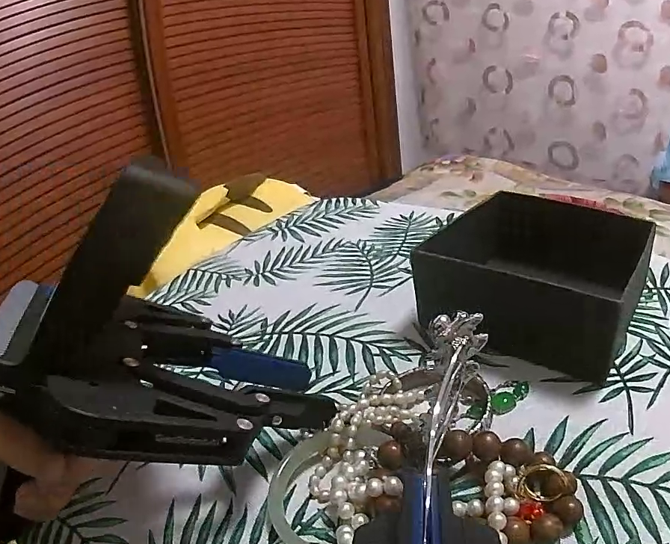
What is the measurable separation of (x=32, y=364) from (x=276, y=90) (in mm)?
1115

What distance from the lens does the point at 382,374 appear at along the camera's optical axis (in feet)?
0.80

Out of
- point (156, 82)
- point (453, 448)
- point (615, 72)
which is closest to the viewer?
point (453, 448)

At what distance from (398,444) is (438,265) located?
11.6cm

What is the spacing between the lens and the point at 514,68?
1.92 m

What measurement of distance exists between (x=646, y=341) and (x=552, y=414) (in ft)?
0.32

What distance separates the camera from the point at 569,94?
1.81 metres

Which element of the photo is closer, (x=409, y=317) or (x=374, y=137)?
(x=409, y=317)

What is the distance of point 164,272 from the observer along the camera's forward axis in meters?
0.66

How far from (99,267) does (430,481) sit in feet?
0.41

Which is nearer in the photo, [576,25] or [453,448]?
[453,448]

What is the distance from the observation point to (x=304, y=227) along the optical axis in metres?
0.51

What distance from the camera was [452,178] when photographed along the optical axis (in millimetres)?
1389

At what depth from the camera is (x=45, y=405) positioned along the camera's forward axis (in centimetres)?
14.0

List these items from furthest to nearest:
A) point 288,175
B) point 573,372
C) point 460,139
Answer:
point 460,139 > point 288,175 > point 573,372

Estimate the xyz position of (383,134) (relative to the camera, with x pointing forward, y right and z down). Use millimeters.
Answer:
(1525, 146, -475)

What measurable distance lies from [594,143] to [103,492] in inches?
86.34

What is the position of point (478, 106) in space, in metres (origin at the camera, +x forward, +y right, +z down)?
(2.133, 0.669, -0.857)

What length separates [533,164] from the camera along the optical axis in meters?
2.07

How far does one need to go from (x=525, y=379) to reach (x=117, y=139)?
0.93 meters

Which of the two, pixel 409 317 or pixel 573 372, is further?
pixel 409 317

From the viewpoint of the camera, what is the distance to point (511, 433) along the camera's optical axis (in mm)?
205

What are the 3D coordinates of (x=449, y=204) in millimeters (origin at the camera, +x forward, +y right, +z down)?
(1232, 304, -191)
